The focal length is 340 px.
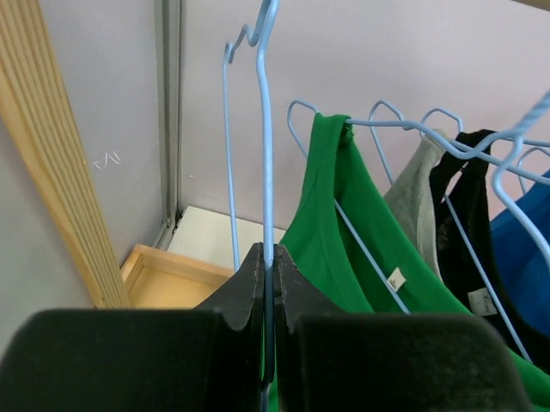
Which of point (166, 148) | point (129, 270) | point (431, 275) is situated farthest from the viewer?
point (166, 148)

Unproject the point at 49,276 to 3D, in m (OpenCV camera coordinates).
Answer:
(-0.240, 0.072, 0.351)

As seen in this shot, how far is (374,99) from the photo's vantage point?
502 mm

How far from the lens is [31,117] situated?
22.1 cm

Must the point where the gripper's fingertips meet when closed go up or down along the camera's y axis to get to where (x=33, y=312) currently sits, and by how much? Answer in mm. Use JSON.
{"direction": "down", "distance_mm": 87}

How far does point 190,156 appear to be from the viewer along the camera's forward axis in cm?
64.1

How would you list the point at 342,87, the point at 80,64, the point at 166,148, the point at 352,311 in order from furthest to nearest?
the point at 166,148 > the point at 342,87 > the point at 80,64 > the point at 352,311

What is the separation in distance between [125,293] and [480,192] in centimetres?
48.3

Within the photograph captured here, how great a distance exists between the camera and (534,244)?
0.315 metres

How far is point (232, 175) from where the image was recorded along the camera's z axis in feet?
2.163

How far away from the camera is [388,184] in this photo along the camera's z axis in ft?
2.013

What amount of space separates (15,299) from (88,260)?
7.0 centimetres

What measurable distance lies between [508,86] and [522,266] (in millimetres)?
276

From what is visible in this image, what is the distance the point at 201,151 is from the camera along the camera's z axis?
24.71 inches

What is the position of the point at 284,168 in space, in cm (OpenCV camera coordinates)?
(1.6, -7.5, 62.6)

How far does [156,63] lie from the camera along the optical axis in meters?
0.475

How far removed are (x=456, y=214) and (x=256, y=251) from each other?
0.261 metres

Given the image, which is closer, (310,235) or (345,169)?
(345,169)

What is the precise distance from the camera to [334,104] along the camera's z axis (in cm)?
51.7

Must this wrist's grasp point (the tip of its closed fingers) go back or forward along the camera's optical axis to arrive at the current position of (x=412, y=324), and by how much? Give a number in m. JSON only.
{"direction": "back", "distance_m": 0.116}

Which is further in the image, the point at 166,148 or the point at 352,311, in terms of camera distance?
the point at 166,148

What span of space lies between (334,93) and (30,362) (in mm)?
523

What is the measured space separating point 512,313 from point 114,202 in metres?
0.467

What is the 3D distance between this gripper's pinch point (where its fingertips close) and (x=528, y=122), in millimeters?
134

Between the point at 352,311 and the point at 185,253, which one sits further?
the point at 185,253

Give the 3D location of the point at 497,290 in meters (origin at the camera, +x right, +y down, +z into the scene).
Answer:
(0.182, 0.067, 0.272)

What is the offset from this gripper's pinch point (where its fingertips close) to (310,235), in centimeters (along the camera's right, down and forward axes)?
(3.5, 0.6, 17.2)
